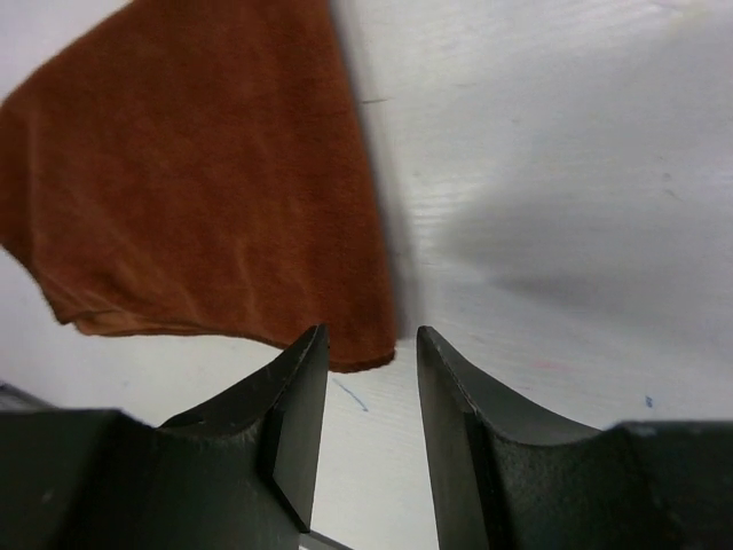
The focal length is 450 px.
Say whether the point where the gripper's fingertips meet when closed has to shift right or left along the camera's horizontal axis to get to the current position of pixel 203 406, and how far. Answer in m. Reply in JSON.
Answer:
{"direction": "left", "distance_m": 0.030}

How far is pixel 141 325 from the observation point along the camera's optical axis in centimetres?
31.4

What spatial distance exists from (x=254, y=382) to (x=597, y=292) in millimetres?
113

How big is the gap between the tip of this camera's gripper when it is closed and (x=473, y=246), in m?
0.050

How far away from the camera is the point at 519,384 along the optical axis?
178 millimetres

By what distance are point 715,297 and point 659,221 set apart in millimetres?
28

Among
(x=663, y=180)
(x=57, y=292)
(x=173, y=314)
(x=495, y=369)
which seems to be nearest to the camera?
(x=663, y=180)

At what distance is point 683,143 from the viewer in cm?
11.9

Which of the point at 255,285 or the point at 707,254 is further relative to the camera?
the point at 255,285

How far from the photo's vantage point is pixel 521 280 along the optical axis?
0.523 ft

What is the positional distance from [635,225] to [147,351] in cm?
33.6

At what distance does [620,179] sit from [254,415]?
0.391 ft

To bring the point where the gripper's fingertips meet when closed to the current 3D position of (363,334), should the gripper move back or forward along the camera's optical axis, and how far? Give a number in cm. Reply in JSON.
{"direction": "forward", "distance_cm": 4.8}

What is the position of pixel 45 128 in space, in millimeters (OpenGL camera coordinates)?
(-193, 90, -260)

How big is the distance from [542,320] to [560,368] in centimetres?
2.0

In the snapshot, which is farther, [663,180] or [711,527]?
[663,180]

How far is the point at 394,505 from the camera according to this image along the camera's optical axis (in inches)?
10.05

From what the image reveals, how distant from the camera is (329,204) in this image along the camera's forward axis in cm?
17.9

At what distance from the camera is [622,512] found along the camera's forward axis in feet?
0.110

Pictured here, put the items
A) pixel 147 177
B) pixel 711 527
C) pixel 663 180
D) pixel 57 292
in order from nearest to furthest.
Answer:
pixel 711 527 → pixel 663 180 → pixel 147 177 → pixel 57 292

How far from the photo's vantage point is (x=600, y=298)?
5.81 inches

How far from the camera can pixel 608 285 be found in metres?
0.144

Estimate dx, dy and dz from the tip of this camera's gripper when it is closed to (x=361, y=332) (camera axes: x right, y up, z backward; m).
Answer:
(-0.005, -0.004, -0.048)

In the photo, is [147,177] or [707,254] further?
[147,177]

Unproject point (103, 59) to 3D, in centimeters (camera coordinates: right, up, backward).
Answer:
(-12.9, 10.6, -21.1)

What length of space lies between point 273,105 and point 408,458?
0.586 ft

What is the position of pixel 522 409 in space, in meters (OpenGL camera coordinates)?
(0.027, -0.023, -0.082)
